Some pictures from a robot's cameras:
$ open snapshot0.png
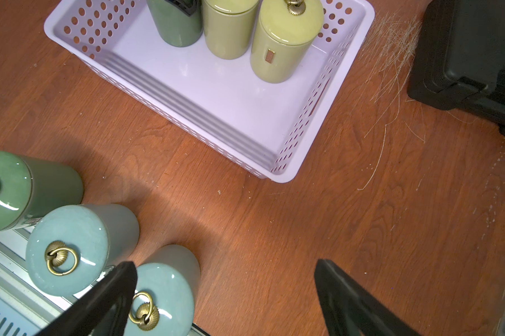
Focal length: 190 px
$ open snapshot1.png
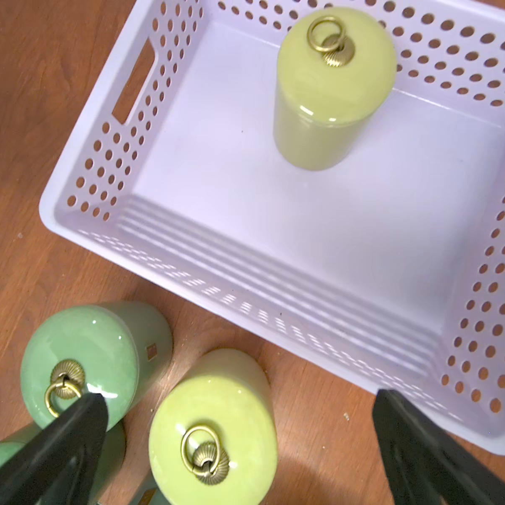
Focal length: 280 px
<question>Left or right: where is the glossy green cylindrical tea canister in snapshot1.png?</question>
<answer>Right.</answer>
